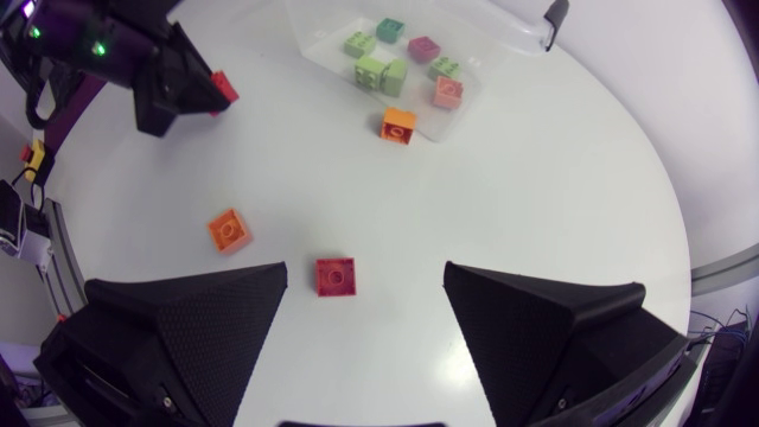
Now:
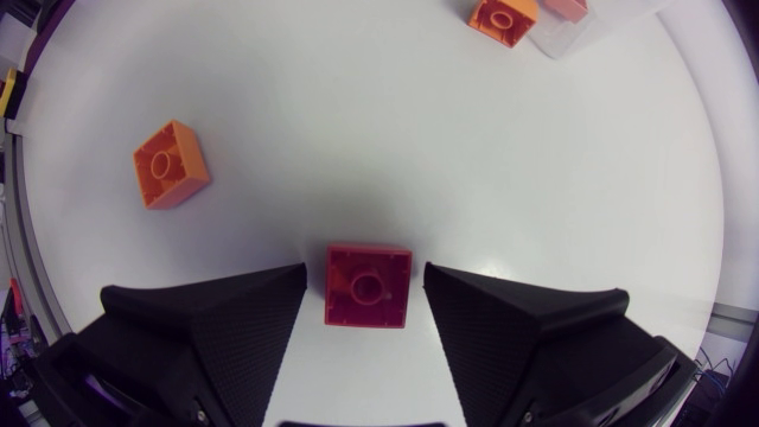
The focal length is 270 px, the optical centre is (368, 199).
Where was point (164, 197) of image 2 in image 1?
[230, 247]
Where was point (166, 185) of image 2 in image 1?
[229, 241]
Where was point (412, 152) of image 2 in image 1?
[352, 215]
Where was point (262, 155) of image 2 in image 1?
[280, 225]
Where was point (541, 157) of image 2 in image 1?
[428, 204]
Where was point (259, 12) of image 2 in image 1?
[265, 144]
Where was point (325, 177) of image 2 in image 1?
[312, 232]
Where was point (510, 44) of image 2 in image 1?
[406, 143]
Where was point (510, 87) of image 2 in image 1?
[406, 170]
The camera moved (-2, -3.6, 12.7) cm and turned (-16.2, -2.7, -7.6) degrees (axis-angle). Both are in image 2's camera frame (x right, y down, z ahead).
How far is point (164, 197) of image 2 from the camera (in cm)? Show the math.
In image 1: (230, 247)
Lens distortion: too large to triangulate
Depth by eye ≈ 9.6 cm
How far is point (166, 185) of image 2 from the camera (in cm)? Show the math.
In image 1: (229, 241)
Lens distortion: too large to triangulate
Depth by eye ≈ 10.4 cm
